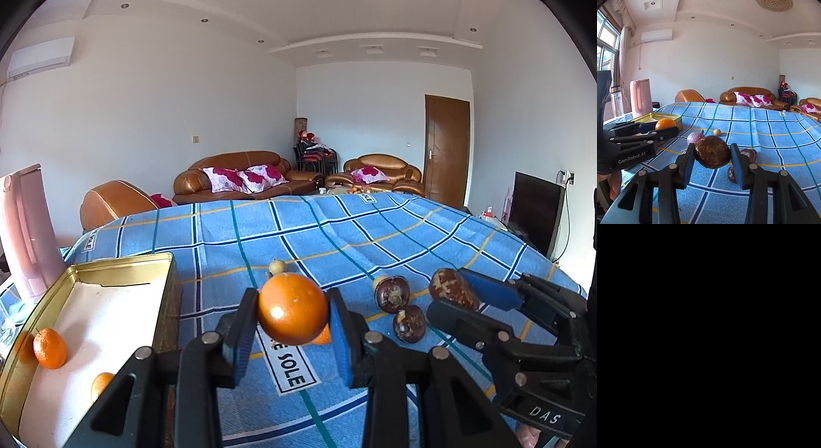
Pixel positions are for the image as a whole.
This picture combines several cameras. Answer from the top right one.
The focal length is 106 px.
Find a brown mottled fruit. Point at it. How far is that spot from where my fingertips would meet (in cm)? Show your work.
Where the fingertips would meet: pixel (713, 147), depth ≈ 12.9 cm
Brown mottled fruit: pixel (712, 151), depth ≈ 10.5 cm
Forward = object depth - fingertip depth = 10.5 - 12.9 = -2.4 cm
Right of the fingertips ≈ -0.1 cm
Down from the fingertips ≈ -0.2 cm
Distance = sqrt(forward^2 + right^2 + down^2) = sqrt((-2.4)^2 + (-0.1)^2 + (-0.2)^2) = 2.4 cm
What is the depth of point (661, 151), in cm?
25.5
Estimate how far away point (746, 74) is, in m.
2.98
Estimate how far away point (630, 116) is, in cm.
51.4
